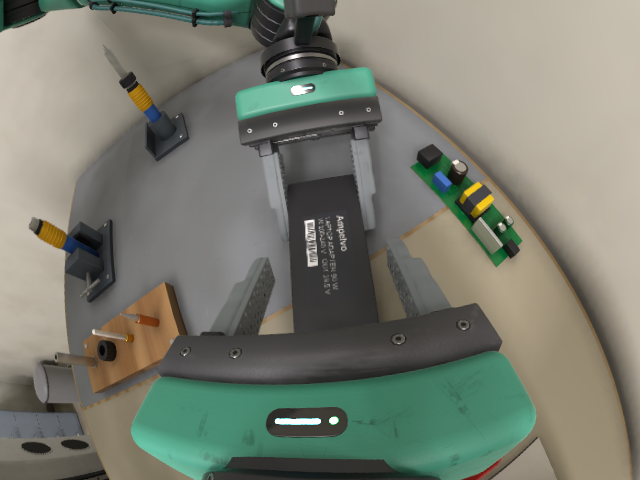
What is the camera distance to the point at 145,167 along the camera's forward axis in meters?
0.324

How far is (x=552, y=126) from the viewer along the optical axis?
0.129 meters

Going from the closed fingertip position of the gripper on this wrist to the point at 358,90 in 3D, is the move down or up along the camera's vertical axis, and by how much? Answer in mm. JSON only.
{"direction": "up", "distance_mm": 126}

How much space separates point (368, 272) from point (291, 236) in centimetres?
6.5

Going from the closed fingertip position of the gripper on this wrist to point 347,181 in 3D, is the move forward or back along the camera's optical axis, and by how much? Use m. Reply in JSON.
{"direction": "forward", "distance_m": 0.042}

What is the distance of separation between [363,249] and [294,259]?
5.1cm

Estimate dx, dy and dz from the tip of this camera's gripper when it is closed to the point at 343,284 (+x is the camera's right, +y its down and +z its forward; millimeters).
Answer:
(11, 17, 7)

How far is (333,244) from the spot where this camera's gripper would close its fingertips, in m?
0.023

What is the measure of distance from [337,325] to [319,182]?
11.7cm

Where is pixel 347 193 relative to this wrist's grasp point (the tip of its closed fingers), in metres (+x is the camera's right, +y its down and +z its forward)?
(0.017, -0.052, 0.037)

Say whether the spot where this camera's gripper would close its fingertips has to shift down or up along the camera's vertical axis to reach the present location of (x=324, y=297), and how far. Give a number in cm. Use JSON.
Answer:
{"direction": "down", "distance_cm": 2.6}

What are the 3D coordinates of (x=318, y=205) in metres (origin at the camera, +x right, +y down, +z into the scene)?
(-0.001, -0.028, 0.200)

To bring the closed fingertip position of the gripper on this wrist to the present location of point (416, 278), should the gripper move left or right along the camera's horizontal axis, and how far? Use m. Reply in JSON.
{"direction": "right", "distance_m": 0.040}

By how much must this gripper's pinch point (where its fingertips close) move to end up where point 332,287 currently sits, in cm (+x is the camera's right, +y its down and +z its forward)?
(0.3, 1.9, 0.7)

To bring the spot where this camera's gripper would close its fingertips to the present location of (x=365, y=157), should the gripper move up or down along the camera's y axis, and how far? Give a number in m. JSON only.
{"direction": "up", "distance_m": 0.079}

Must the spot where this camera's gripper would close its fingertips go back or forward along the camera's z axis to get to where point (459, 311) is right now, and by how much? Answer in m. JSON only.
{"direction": "back", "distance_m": 0.095}

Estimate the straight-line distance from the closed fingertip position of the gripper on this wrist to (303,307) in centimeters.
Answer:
3.7

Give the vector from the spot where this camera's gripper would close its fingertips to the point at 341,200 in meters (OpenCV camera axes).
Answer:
(0.012, -0.046, 0.035)

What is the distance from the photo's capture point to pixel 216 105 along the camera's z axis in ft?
1.155

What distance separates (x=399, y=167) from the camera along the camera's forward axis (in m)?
0.245
